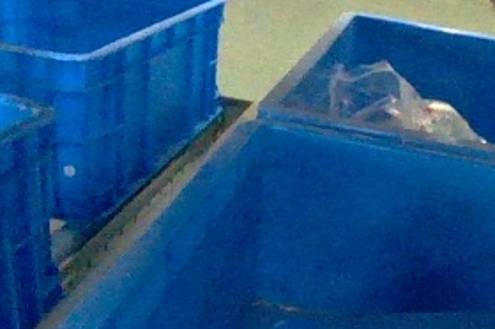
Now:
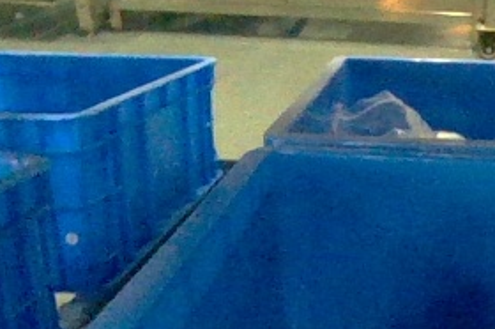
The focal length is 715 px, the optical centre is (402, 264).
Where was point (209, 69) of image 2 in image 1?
[219, 9]
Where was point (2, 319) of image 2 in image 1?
[1, 254]
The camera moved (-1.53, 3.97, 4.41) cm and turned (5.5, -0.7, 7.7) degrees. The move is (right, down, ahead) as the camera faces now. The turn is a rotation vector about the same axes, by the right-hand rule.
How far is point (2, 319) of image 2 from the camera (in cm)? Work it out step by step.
In image 1: (1, 254)
Lens distortion: small
Without the rotation = (1, 254) rotated by (-5.5, 0.7, -7.7) degrees = (17, 376)
Shift in y = 376 - 319 = 57 px
Pixels from centre = 376 - 264 = 112 px
Depth = (focal length * move down - pixels from centre * move ahead) / shift = (715 * 3.97 - 112 * 4.41) / 57 = (2838.55 - 493.92) / 57 = 2344.63 / 57 = 41.1 cm
